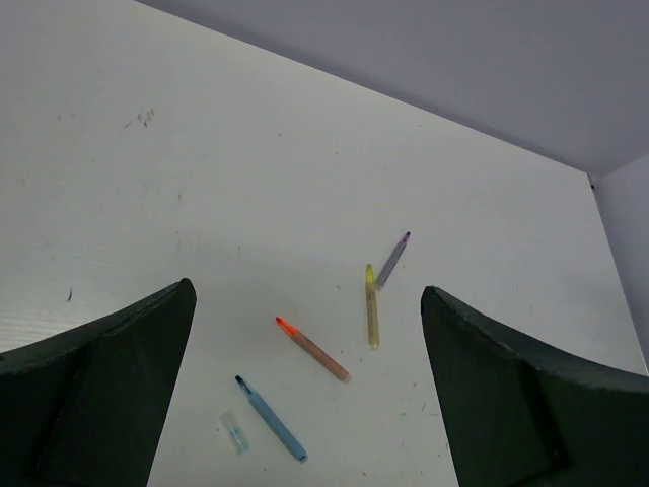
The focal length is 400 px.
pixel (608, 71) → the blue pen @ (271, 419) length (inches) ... 27.6
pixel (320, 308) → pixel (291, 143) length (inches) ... 8.8
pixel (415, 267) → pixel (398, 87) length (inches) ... 12.1
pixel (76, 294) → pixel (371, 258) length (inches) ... 13.0
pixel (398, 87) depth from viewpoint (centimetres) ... 65.1
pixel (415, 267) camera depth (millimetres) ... 545
